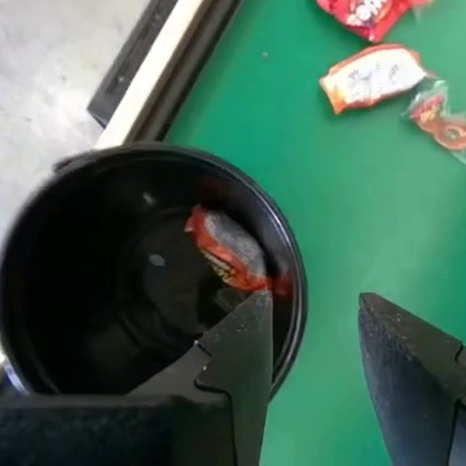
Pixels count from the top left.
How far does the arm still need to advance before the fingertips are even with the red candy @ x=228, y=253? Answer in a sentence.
The forward distance from the fingertips along the gripper's pointing direction to the red candy @ x=228, y=253 is 0.169 metres.
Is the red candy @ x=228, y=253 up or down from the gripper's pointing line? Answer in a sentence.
To aim directly at the red candy @ x=228, y=253, the end effector must shift, in its own frame, down.
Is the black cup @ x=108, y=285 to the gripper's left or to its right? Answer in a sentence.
Relative to the gripper, the black cup @ x=108, y=285 is on the left.
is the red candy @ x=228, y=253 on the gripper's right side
no
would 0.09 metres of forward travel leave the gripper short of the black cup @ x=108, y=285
yes
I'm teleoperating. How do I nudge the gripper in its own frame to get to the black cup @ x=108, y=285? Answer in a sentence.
Measured from the fingertips in the tool frame, the black cup @ x=108, y=285 lies 0.132 metres left, 0.078 metres down and 0.170 metres forward.
